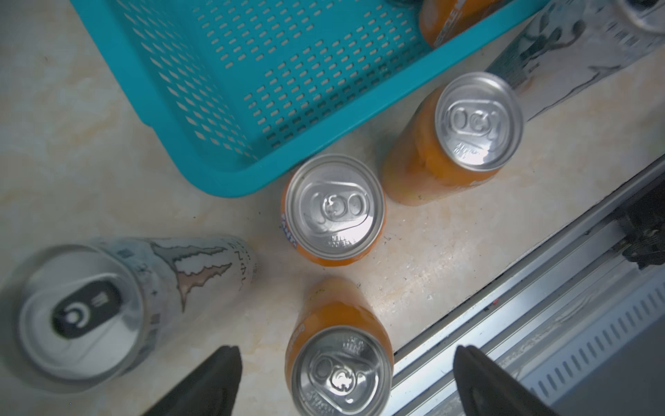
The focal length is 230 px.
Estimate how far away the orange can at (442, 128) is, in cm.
12.8
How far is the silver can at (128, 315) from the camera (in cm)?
8.6
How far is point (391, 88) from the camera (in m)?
0.137
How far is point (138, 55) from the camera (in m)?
0.132
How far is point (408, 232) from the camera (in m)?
0.241
